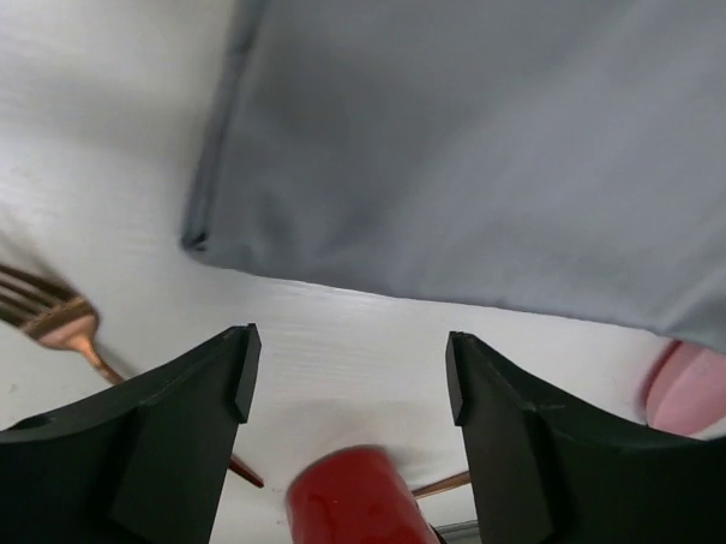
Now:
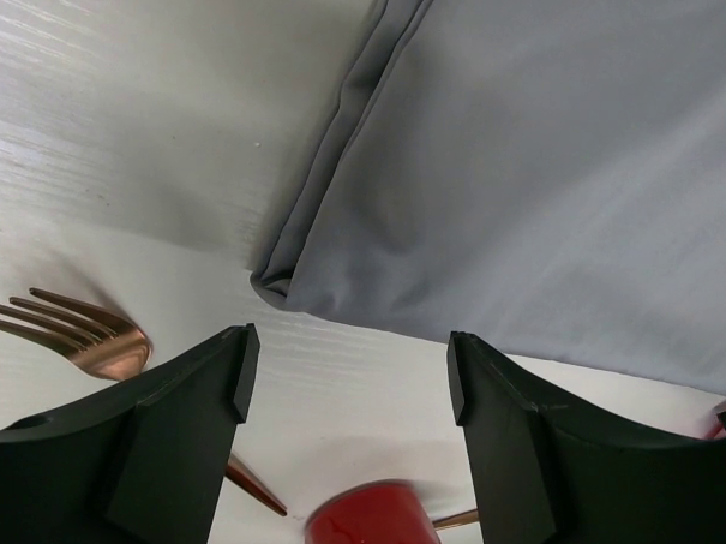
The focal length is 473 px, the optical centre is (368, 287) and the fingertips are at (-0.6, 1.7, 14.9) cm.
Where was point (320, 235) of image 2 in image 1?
[230, 192]
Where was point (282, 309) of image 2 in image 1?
[209, 265]
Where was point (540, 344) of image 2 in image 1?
[474, 289]
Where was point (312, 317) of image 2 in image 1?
[240, 273]
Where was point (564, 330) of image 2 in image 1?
[496, 276]
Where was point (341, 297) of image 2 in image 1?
[261, 249]
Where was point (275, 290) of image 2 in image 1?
[200, 248]
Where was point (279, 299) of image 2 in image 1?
[201, 255]
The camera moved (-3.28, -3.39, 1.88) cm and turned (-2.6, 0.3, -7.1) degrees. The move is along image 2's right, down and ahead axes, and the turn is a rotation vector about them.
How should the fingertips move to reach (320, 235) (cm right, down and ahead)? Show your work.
Same point in image 1: (230, 192)
Lens distortion: small
Corrected for the turn = (230, 192) rotated by (2.6, -0.3, 7.1) degrees = (240, 153)
Parallax in y = 153 - 235 = -82 px
Pixels from centre = 153 - 287 = -134 px
Depth = (focal length * move down - pixels from centre * move ahead) / parallax = (473 * (-3.39) - (-134) * 1.88) / (-82) = (-1603.47 - (-251.92)) / (-82) = -1351.55 / (-82) = 16.5 cm
Right of the camera = (x - centre x) * depth / focal length = (320 - 368) * 16.5 / 473 = -1.7 cm
Down from the camera = (y - centre y) * depth / focal length = (235 - 287) * 16.5 / 473 = -1.8 cm
From the fingertips = (right, down, depth) - fingertips = (-1.7, -1.8, 16.5) - (-0.6, 1.7, 14.9) = (-1.1, -3.5, 1.6) cm
Between the fingers? no
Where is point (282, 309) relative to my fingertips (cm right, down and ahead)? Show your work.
Same point in image 1: (209, 265)
Lens distortion: small
Corrected for the turn = (209, 265) rotated by (2.6, -0.3, 7.1) degrees = (211, 224)
Parallax in y = 224 - 309 = -85 px
Pixels from centre = 224 - 287 = -63 px
Depth = (focal length * move down - pixels from centre * move ahead) / parallax = (473 * (-3.39) - (-63) * 1.88) / (-85) = (-1603.47 - (-118.44)) / (-85) = -1485.03 / (-85) = 17.5 cm
Right of the camera = (x - centre x) * depth / focal length = (282 - 368) * 17.5 / 473 = -3.2 cm
Down from the camera = (y - centre y) * depth / focal length = (309 - 287) * 17.5 / 473 = 0.8 cm
From the fingertips = (right, down, depth) - fingertips = (-3.2, 0.8, 17.5) - (-0.6, 1.7, 14.9) = (-2.6, -0.9, 2.6) cm
Between the fingers? no
